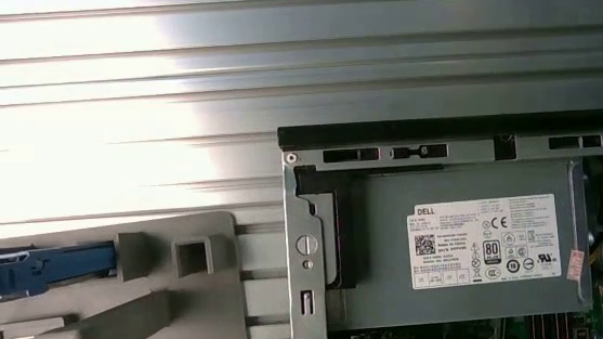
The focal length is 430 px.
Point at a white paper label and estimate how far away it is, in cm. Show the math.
Position in the image: (484, 240)
Edges: (409, 248), (558, 235)
Span in the image = sqrt((558 - 409)^2 + (248 - 235)^2) = 150 px
Real span: about 7.7 cm
Distance = focal length * real span / span in the image = 430 * 7.7 / 150 = 22.1 cm
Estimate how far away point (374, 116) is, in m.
0.375
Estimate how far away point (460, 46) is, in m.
0.378
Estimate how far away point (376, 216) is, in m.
0.216
